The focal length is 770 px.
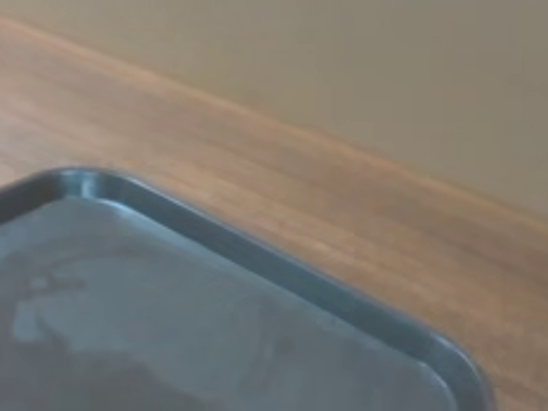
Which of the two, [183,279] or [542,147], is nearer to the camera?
[183,279]

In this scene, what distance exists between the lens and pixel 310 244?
0.51m

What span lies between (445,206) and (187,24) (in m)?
0.28

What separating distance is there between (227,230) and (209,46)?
26.5cm

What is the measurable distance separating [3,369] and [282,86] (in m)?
0.38

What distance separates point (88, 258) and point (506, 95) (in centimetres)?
34.5

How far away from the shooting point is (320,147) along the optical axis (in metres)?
0.65

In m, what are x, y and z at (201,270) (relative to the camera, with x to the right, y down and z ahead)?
(-0.042, 0.037, 0.454)

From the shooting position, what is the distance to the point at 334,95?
25.70 inches

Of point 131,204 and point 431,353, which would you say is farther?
point 131,204

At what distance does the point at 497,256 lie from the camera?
21.57 inches

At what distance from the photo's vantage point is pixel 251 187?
1.836 ft

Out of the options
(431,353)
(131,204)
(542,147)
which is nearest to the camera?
(431,353)

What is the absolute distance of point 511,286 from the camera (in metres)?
0.52

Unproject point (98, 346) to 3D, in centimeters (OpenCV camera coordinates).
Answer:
(-8.6, 6.8, 38.2)

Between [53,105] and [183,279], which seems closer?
[183,279]

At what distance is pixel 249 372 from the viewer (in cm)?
39.0

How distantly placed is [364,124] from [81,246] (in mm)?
292

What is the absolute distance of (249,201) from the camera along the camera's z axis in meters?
0.54

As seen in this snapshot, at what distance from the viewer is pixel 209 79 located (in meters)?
0.70

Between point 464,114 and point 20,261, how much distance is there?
36.2 centimetres

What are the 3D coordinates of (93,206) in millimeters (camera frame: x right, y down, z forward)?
(-114, 0, 488)

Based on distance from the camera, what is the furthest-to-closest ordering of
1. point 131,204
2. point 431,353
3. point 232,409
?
1. point 131,204
2. point 431,353
3. point 232,409
